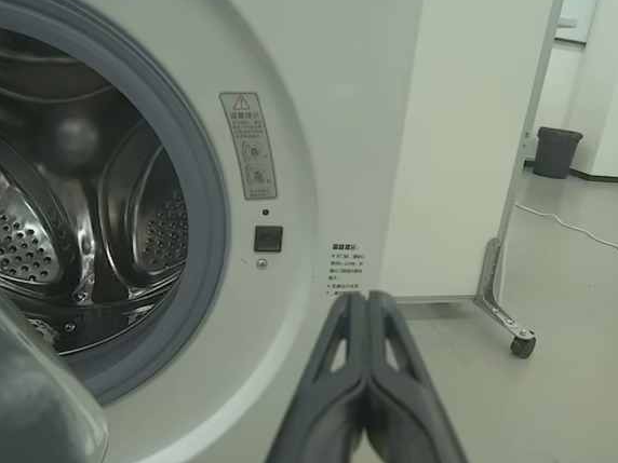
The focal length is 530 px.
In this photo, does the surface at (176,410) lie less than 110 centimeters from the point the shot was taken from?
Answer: Yes.
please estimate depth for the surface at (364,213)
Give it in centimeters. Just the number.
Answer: 41.2
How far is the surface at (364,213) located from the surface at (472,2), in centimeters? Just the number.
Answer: 82.4
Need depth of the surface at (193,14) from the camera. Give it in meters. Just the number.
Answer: 0.352
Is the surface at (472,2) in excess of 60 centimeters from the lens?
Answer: Yes.
